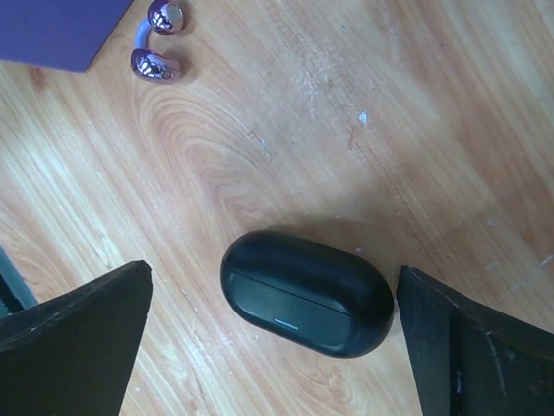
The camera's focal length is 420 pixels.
Input: Are my finger tips less than 0.03 m off from the black charging case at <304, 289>?
Output: yes
Input: If I'm looking through this camera, how far away is the purple earbud at <156, 67> in m?
Output: 0.151
Input: The purple earbud at <156, 67>, left or right of the fingertips, and how much in m? Use signs: + is right.
Output: -0.042
